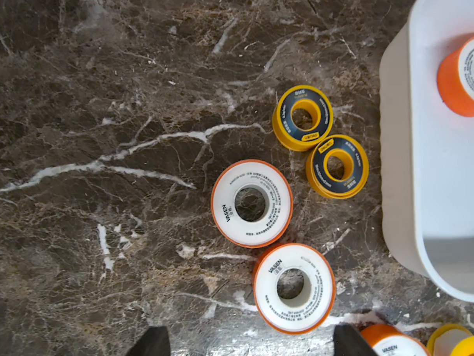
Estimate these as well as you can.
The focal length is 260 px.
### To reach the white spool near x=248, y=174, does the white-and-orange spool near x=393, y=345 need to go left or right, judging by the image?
Left

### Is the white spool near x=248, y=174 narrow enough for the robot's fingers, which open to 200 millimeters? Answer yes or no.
Yes

